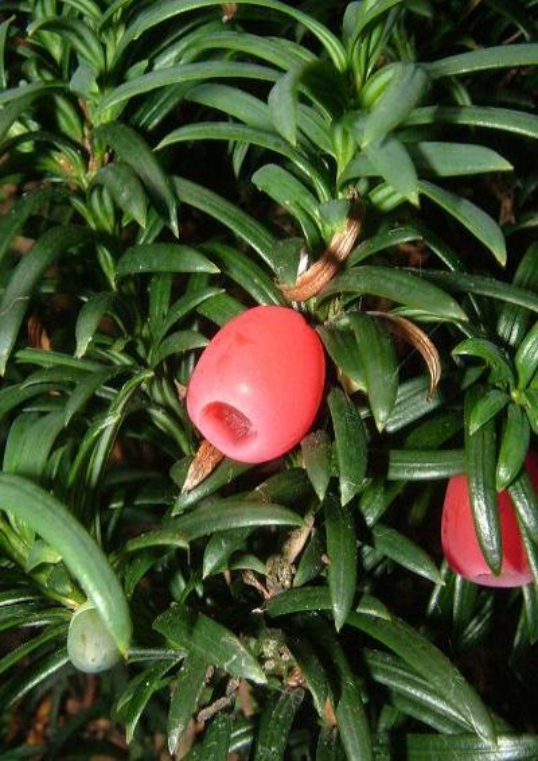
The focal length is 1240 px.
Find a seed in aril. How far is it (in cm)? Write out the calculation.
Pixel: (258, 384)
Endpoints: (226, 454), (291, 309)
Size in the image = √((291 - 226)² + (454 - 309)²) = 159 px
Actual size ≈ 1.2 cm
Distance from the camera = focal length · actual size / size in the image = 1240 · 1.2 / 159 = 9.4 cm
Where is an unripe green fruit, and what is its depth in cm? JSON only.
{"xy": [90, 641], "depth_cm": 9.6}
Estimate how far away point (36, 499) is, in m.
0.090
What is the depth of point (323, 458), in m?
0.099
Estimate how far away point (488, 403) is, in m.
0.098
